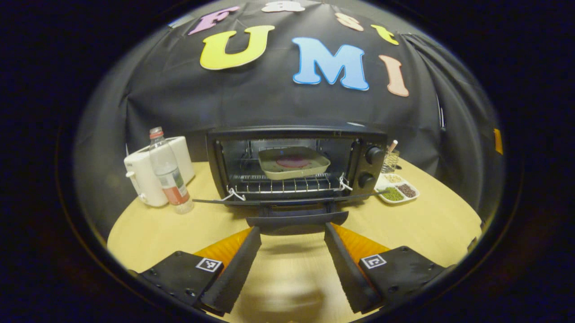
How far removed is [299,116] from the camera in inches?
21.18

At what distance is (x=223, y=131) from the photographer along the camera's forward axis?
22.2 centimetres

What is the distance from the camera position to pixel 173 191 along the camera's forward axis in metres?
0.254

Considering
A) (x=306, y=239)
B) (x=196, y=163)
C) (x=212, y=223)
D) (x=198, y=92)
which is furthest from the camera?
(x=196, y=163)

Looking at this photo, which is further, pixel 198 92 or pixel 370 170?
pixel 198 92

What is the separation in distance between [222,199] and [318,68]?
634mm

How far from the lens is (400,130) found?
58.1 centimetres

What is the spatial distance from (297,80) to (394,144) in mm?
446

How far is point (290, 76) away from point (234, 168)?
0.454 m

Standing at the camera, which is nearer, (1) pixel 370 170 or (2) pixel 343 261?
(2) pixel 343 261

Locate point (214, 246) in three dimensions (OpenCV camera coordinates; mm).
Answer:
(-62, 79, 91)

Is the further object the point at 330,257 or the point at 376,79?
the point at 376,79

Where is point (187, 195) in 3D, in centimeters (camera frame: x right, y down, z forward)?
(-25.4, 8.8, 29.4)

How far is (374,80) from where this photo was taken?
485 mm

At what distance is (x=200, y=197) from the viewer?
0.356 meters

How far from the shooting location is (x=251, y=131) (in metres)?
0.223

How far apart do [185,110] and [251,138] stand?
499mm

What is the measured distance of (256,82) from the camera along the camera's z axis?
468 mm

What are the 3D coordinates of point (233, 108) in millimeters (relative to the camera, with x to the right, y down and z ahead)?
(-212, -254, 500)

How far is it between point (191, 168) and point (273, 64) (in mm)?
563

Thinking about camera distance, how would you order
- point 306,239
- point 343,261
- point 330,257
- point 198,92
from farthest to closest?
point 198,92 > point 306,239 > point 330,257 > point 343,261

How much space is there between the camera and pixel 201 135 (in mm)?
528

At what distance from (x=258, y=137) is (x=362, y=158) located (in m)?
0.201
